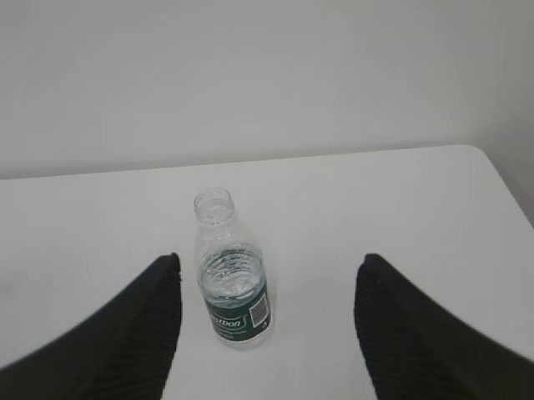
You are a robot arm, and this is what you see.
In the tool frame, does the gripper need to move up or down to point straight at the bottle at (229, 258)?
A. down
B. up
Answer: A
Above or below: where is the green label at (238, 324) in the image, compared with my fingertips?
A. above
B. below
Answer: B
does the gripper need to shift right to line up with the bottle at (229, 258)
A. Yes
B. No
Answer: B
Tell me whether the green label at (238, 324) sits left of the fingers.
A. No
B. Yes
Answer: B
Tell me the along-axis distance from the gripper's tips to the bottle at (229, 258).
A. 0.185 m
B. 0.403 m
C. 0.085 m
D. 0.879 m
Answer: A
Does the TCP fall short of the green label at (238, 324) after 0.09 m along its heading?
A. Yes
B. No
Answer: A
